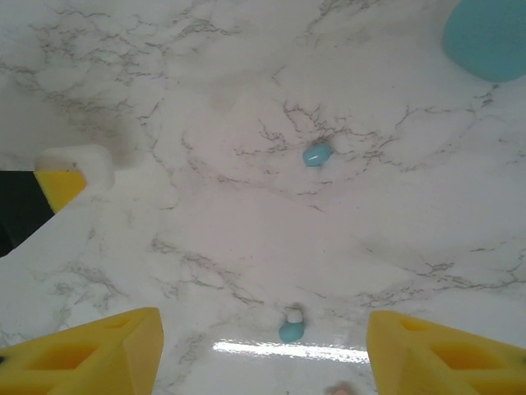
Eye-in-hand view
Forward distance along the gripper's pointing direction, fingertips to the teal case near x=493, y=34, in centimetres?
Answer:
14.9 centimetres
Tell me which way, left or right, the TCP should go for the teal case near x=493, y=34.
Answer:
right
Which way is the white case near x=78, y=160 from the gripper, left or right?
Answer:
left
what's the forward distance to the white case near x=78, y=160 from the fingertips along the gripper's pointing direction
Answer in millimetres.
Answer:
192 millimetres
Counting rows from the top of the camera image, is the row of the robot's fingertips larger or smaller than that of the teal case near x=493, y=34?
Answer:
larger
